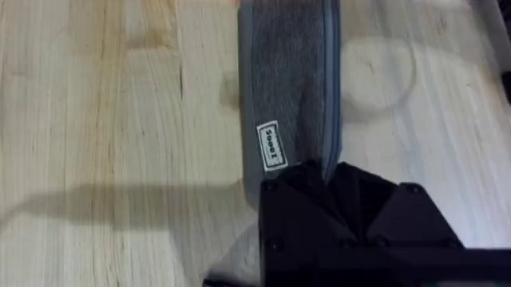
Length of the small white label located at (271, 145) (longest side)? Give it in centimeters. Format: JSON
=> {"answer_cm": 3.8}
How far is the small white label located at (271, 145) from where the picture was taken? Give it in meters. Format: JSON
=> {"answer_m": 0.231}
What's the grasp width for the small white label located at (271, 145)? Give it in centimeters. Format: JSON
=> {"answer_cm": 1.8}
